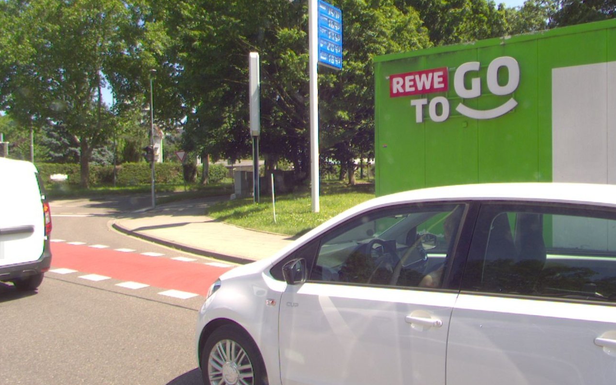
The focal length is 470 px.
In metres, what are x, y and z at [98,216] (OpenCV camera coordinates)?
(-8.41, 0.92, 20.00)

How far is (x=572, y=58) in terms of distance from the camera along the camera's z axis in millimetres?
7735

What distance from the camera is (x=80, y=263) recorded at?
898 cm

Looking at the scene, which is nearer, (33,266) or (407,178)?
(33,266)

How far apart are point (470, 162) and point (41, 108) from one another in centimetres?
4328

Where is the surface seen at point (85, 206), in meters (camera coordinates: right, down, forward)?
(-11.41, 0.66, 25.58)

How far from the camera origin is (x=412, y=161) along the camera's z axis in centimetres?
966

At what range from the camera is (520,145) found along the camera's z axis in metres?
8.32

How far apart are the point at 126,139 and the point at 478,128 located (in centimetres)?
7822

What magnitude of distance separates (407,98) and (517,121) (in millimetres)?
2300

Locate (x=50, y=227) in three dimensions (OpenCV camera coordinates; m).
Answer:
(-3.45, 0.45, 6.74)

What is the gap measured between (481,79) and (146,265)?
6940 millimetres

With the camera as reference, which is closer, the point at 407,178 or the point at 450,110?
the point at 450,110

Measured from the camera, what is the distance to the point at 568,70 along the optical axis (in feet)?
25.6

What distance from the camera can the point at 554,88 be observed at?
7.95 m

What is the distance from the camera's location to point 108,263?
8.92 metres

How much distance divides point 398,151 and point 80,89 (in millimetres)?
33126

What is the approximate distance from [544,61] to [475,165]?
2170mm

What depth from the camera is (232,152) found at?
1066 inches

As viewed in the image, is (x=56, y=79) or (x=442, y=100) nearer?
(x=442, y=100)

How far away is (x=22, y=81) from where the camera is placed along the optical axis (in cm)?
3545

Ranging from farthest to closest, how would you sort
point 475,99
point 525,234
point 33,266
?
point 475,99
point 33,266
point 525,234

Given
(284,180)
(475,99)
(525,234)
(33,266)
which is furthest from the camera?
(284,180)
